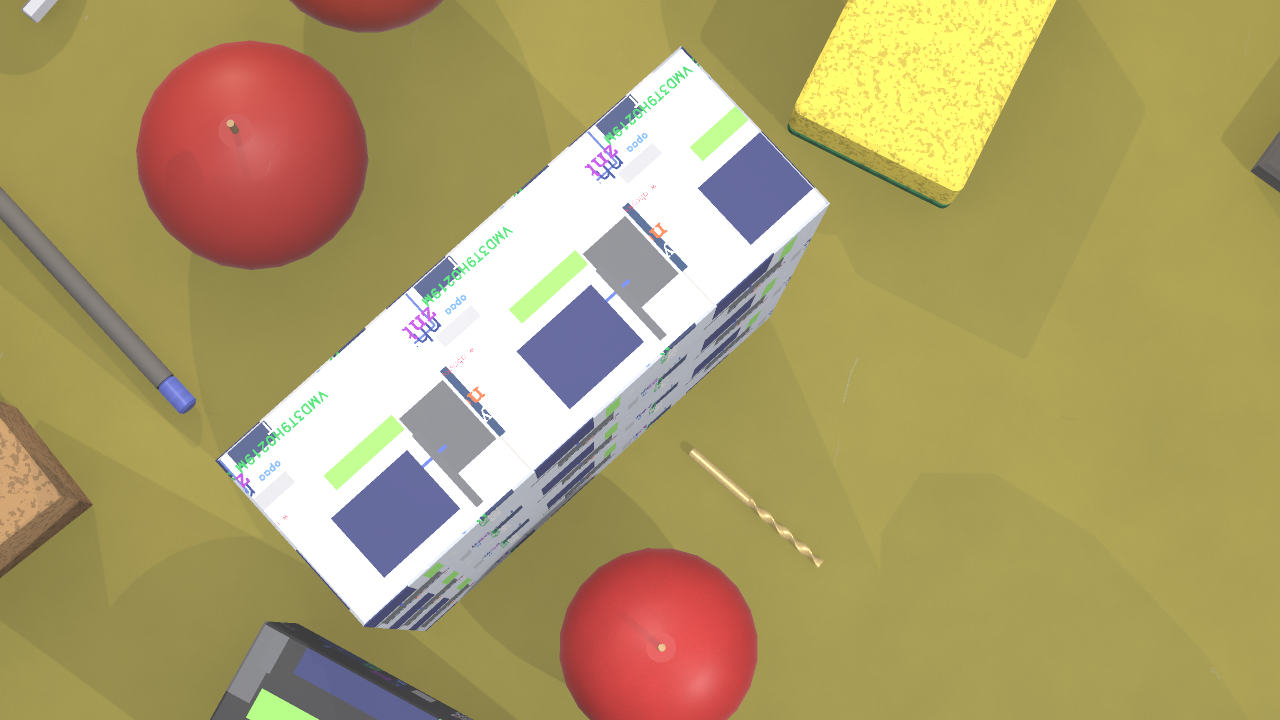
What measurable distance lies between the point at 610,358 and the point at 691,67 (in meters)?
0.09

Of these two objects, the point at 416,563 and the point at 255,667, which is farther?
the point at 255,667

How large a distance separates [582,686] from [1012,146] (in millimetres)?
264

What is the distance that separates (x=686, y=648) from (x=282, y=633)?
13.5 centimetres

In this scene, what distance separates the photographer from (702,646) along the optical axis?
2.354 ft

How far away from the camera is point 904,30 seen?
777mm

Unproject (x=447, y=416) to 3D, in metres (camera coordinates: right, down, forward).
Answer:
(-0.052, 0.015, 0.579)

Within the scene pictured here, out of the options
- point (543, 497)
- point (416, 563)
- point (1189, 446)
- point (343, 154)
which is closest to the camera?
point (416, 563)

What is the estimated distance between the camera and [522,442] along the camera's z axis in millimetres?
578

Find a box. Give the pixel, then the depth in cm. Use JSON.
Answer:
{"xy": [532, 351], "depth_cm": 58.2}

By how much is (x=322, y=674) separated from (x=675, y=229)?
212 mm

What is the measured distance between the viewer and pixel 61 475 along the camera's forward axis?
76.5 centimetres

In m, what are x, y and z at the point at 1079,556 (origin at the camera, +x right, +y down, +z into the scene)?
(0.163, 0.073, 0.787)

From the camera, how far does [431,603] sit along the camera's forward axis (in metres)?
0.69

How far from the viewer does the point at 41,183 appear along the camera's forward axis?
31.40 inches

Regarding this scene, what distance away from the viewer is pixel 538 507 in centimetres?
69.7

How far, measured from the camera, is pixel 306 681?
0.70m

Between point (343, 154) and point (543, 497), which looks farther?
point (343, 154)
